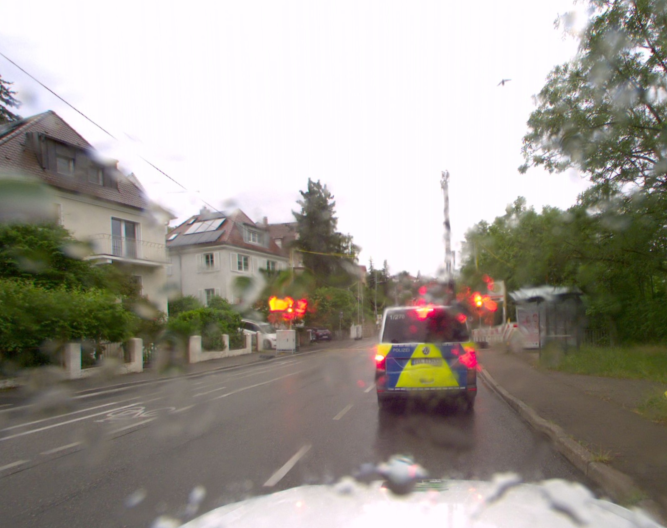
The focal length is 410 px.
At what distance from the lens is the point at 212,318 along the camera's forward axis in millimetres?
20780

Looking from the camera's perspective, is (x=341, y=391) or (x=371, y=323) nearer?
(x=341, y=391)

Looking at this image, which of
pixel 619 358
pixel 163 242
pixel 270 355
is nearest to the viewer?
pixel 619 358

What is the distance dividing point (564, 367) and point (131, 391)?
11.8 metres

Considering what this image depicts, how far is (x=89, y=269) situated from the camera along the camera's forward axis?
18645mm

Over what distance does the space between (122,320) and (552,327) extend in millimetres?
17001

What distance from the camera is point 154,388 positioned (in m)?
11.5

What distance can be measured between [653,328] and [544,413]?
1377 cm

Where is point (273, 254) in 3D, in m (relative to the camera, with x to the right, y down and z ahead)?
(-5.51, -0.72, 42.34)

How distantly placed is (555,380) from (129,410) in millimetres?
9144

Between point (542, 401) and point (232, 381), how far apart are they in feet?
28.5

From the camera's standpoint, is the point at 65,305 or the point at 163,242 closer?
the point at 65,305

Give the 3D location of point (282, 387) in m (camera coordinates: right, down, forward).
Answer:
(-1.30, 3.21, 10.73)

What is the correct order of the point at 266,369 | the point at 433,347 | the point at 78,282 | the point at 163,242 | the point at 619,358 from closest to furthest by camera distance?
1. the point at 433,347
2. the point at 619,358
3. the point at 266,369
4. the point at 78,282
5. the point at 163,242

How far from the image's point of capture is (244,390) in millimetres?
10428

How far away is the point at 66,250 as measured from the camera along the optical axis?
17.2 meters

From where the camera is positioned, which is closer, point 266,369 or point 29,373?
point 29,373

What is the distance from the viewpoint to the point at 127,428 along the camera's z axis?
22.1 feet

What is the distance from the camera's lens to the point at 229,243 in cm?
3702

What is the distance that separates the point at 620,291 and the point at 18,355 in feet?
72.4

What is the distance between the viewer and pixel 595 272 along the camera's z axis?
48.5 feet

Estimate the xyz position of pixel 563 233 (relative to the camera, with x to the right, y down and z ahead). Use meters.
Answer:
(7.22, -1.01, 11.95)

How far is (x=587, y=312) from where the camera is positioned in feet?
53.9
